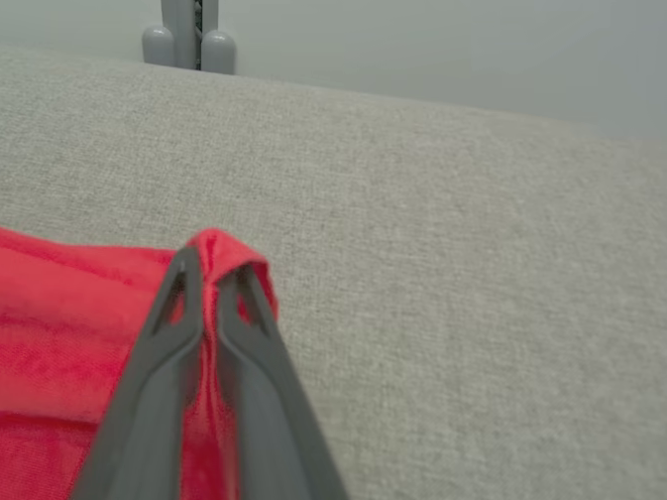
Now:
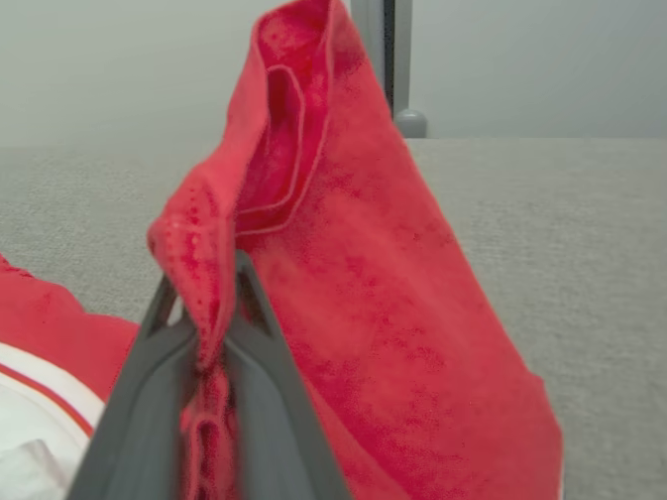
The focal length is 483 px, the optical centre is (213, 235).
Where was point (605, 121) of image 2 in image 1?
[400, 72]
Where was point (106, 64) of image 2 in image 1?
out of view
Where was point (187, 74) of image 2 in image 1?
out of view
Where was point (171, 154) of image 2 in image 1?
out of view
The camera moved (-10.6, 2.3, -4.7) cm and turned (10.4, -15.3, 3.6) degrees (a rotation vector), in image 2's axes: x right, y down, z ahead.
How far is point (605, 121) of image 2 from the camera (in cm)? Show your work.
Same point in image 1: (400, 72)
Lens distortion: too large to triangulate
Estimated depth: about 52.3 cm
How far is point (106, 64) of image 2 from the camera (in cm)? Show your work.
Same point in image 1: out of view, so can't triangulate
Estimated depth: about 72.1 cm
